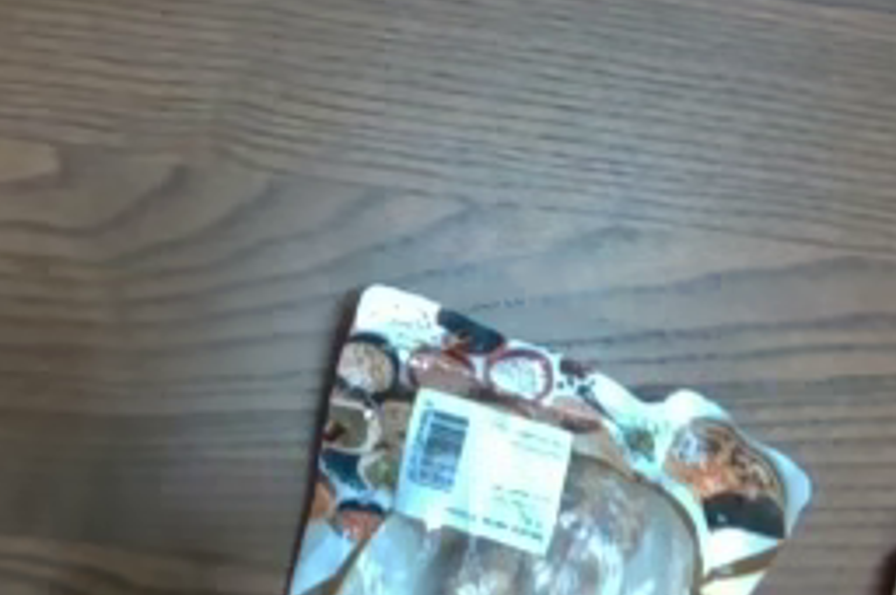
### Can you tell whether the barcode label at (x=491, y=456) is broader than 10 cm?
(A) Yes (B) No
B

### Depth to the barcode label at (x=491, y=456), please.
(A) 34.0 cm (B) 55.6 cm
A

